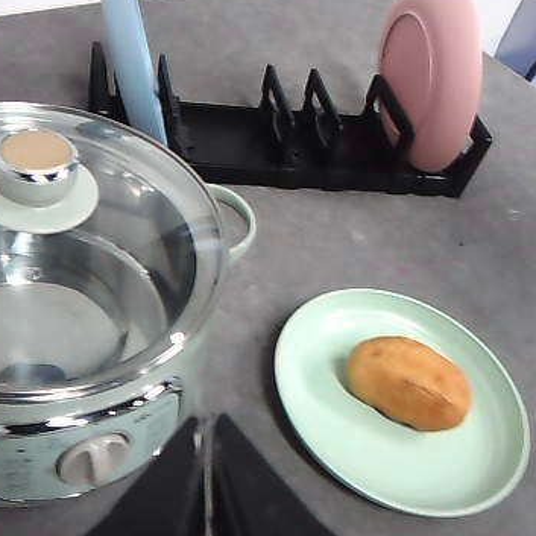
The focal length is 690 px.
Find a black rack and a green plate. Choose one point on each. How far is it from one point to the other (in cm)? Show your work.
Black rack: at (319, 151), depth ≈ 74.2 cm
Green plate: at (380, 469), depth ≈ 50.9 cm
Offset in the image plane ≈ 27.5 cm
Depth offset = 74.2 - 50.9 = 23.3 cm
Distance = √(offset in the image plane² + depth offset²) = √(27.5² + 23.3²) = 36.0 cm
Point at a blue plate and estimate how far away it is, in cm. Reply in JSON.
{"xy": [125, 34], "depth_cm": 55.4}
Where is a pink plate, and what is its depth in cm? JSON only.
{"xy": [433, 58], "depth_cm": 64.6}
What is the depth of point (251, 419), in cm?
52.0
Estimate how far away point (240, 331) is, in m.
0.577
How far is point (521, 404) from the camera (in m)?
0.552
